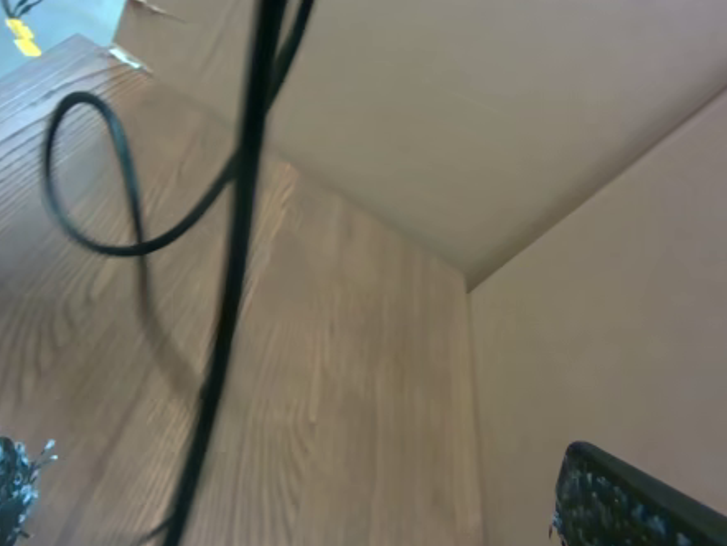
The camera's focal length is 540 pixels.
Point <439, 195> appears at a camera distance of 97.4 centimeters.
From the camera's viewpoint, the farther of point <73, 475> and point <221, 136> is point <221, 136>.
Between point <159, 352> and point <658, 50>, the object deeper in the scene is point <658, 50>.
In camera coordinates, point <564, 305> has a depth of 80.1 centimeters.
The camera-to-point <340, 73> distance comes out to 85.0 centimeters.
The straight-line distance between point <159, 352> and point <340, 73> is 53.1 centimeters.
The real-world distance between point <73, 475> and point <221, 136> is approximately 59.9 centimeters.
